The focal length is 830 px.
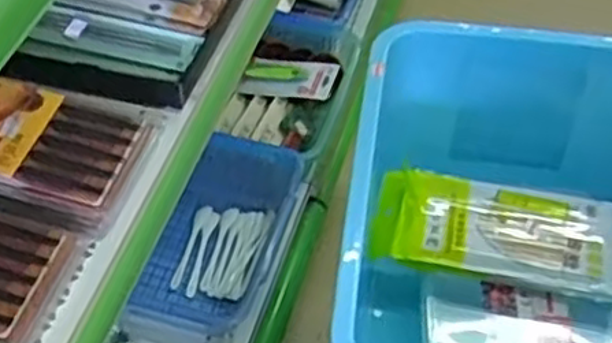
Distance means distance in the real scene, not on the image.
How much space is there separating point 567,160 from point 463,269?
0.861 ft

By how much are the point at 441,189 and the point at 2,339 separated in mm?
551

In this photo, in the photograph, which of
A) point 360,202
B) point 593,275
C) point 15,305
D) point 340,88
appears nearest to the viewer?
point 15,305

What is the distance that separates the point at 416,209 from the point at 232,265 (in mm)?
307

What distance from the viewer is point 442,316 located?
964 millimetres

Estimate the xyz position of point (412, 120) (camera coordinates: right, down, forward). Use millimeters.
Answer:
(141, -67, 1100)

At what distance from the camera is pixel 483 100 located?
106.6cm

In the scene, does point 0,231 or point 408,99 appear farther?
point 408,99

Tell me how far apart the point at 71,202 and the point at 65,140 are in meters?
0.069

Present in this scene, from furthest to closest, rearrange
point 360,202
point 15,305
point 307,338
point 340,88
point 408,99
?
point 340,88 > point 307,338 > point 408,99 > point 360,202 > point 15,305

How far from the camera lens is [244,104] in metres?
1.313

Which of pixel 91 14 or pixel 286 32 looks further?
pixel 286 32

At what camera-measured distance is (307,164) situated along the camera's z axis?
118.7 cm

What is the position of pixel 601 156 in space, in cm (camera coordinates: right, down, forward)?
(38.2, -1.9, 108.8)

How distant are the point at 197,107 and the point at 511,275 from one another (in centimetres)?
40.1

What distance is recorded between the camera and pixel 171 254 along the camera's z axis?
116.8 cm

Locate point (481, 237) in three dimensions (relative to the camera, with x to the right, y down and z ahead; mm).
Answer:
(200, 75, 953)

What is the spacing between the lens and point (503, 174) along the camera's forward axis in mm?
1142

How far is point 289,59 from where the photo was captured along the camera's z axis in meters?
1.340

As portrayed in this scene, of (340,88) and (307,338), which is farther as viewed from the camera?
(340,88)

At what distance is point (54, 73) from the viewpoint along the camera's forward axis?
0.862 m

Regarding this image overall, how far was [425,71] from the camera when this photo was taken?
103.7cm

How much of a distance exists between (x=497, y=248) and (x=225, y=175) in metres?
0.422
